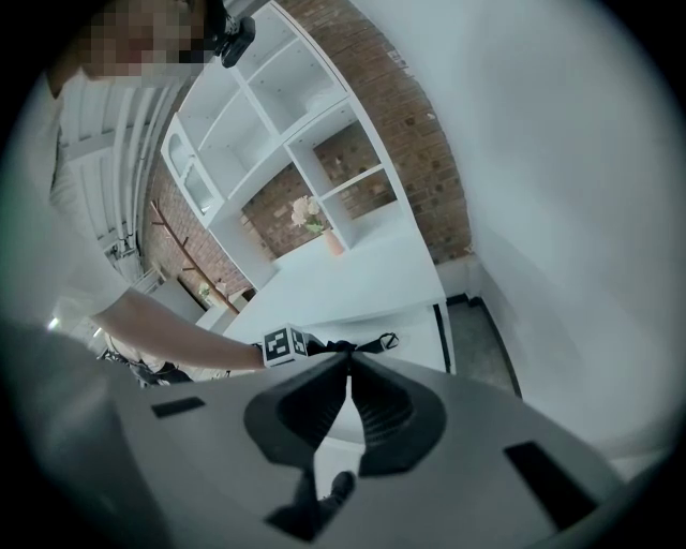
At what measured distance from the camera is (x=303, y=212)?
0.590 m

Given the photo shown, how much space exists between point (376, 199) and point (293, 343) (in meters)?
0.795

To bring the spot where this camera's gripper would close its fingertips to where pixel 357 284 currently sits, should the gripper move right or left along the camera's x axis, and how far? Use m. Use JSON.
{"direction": "right", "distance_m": 0.028}

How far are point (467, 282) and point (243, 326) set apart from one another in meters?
1.302

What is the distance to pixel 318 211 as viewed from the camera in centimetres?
59.6

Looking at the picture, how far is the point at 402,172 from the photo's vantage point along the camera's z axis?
714 mm

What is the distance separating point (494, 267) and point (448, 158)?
57.6 centimetres

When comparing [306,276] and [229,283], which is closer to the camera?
[306,276]

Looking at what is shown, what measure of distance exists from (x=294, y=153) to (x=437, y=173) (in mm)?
669

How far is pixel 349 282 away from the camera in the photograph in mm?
510

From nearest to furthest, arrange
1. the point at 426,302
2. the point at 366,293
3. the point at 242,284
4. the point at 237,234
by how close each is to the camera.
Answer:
the point at 426,302 → the point at 366,293 → the point at 237,234 → the point at 242,284

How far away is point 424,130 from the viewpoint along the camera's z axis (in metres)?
0.572

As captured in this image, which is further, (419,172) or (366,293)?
(419,172)

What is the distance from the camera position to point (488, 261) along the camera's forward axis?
2.269ft

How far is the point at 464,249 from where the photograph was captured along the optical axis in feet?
2.870

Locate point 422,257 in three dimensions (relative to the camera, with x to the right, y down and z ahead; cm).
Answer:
(19.5, -4.4, 41.4)

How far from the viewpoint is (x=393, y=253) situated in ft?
1.665

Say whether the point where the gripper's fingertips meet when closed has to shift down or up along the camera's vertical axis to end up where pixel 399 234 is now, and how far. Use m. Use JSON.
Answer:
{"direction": "up", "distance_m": 0.206}

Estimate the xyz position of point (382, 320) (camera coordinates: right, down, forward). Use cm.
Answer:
(9.1, 13.1, 45.0)

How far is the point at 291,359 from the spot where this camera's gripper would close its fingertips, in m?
0.213

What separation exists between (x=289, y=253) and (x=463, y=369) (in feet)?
4.190

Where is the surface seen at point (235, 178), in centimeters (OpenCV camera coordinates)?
(-61.6, -51.4, 68.9)

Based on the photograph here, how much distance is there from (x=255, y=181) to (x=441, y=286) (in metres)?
0.881

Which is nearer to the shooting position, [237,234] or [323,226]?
[323,226]

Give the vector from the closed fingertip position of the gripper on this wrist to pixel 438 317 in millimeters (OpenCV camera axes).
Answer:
(201, 42, 218)

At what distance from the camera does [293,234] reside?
1.045 metres

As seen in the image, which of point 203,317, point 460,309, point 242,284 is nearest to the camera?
point 460,309
